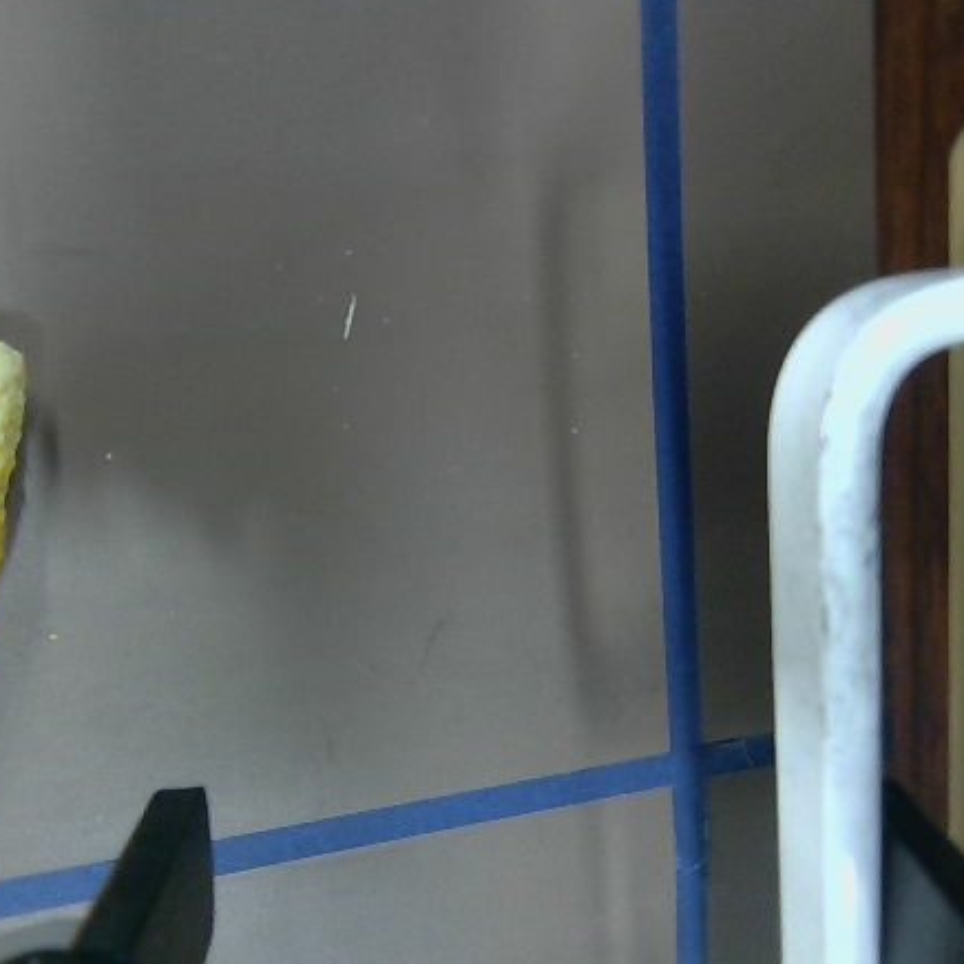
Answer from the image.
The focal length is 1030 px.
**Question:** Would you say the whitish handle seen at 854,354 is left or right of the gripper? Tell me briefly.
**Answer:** It's right for the whitish handle seen at 854,354.

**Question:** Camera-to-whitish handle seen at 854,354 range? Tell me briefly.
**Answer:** About 12.1 cm from the camera.

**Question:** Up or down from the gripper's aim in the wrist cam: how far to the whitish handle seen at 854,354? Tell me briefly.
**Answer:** Target offset 7.1 cm up.

